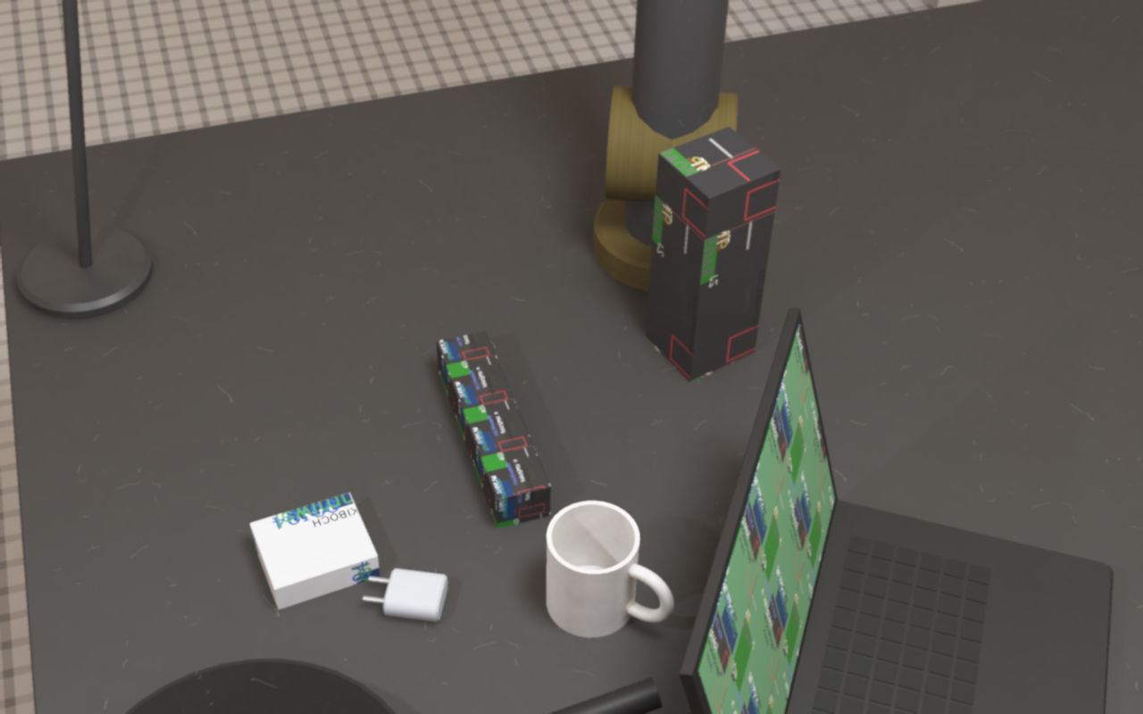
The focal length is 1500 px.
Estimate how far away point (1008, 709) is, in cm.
109.3
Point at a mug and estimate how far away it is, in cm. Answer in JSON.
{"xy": [603, 590], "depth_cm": 110.5}
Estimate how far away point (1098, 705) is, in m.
1.096
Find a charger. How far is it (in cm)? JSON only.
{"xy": [412, 594], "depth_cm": 114.6}
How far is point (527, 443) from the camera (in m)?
1.236
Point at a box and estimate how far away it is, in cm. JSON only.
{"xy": [314, 550], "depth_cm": 116.6}
